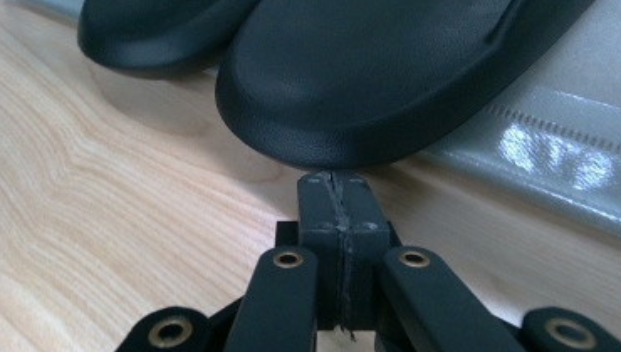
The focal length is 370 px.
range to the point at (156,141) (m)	0.161
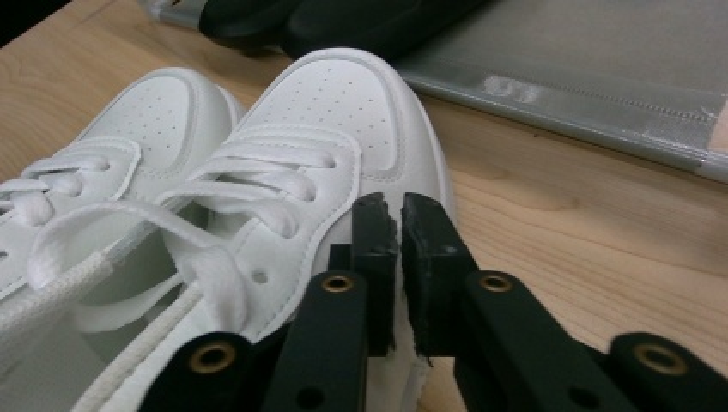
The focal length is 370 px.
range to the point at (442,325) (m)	0.078
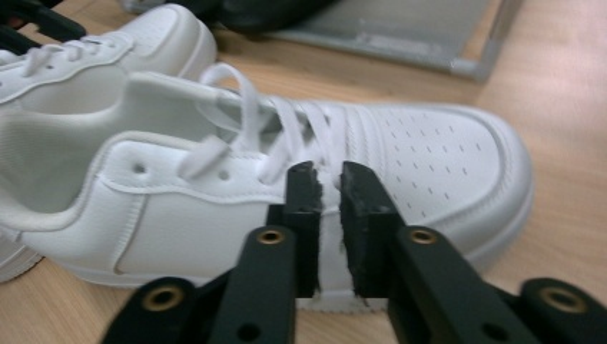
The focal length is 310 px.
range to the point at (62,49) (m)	0.221
